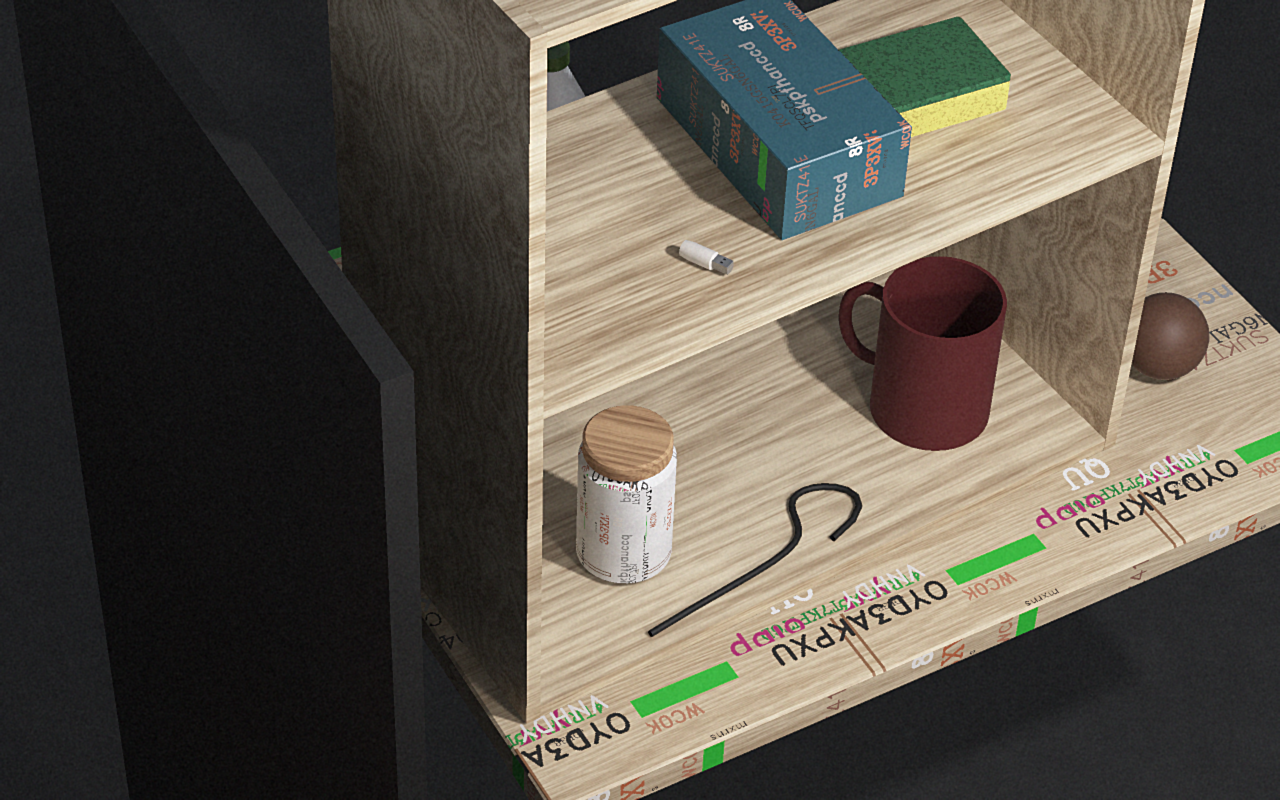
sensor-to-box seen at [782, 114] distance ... 1.95 meters
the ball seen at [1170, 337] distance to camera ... 2.26 meters
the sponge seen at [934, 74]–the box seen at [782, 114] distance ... 0.14 meters
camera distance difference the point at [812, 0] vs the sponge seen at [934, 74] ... 1.76 meters
